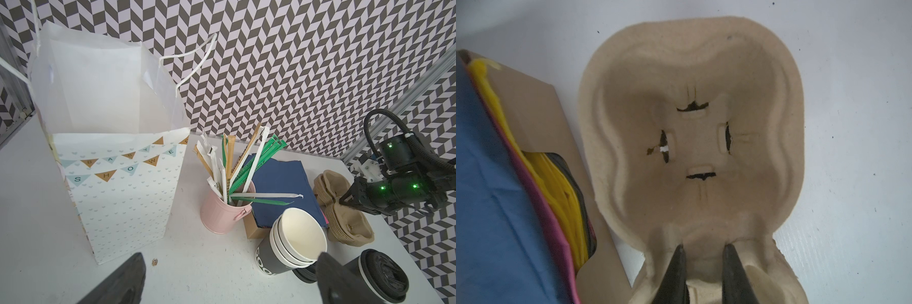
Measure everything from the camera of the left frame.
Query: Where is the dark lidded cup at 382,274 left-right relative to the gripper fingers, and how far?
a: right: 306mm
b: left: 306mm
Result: a
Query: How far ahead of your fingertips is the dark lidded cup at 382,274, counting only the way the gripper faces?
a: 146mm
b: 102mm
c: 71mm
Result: a
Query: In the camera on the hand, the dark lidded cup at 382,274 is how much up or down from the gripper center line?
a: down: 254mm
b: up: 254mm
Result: a
